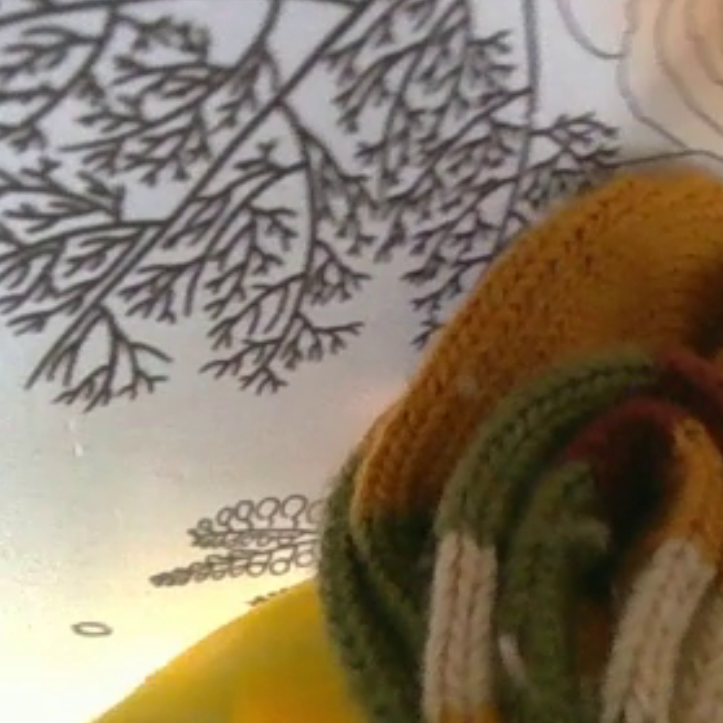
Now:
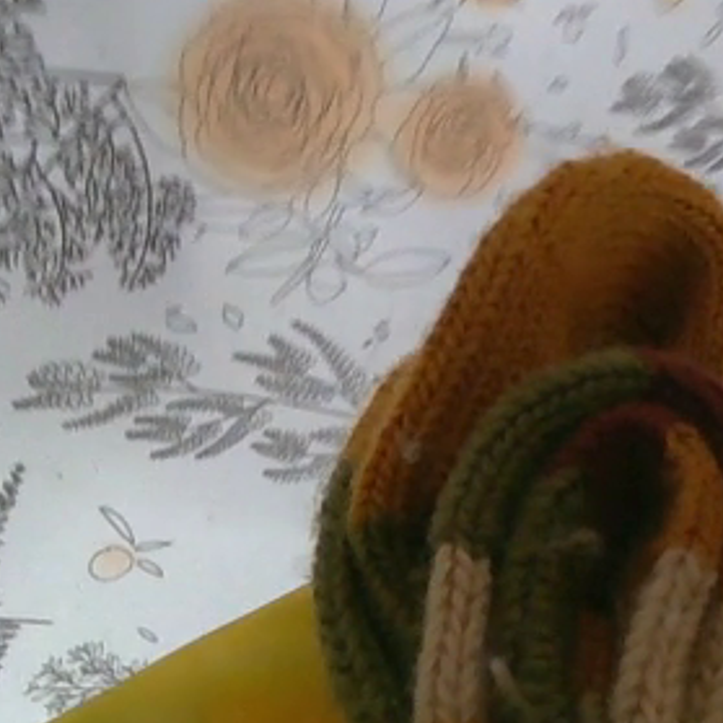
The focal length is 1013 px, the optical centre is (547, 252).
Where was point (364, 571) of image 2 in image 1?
on the gripper
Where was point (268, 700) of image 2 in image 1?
on the gripper
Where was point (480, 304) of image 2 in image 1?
moved
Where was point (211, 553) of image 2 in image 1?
out of view
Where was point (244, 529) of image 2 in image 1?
hidden
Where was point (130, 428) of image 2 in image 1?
hidden
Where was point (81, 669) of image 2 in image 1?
out of view
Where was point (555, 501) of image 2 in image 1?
on the gripper
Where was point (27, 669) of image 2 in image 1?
out of view
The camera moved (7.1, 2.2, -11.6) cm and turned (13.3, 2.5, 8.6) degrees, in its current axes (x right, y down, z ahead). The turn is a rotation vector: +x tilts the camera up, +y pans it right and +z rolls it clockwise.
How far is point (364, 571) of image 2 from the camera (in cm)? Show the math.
In image 1: it moves with the camera, so can't triangulate
Depth by eye: about 7.3 cm
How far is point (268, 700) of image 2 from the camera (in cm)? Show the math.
In image 1: it moves with the camera, so can't triangulate
Depth by eye: about 6.9 cm
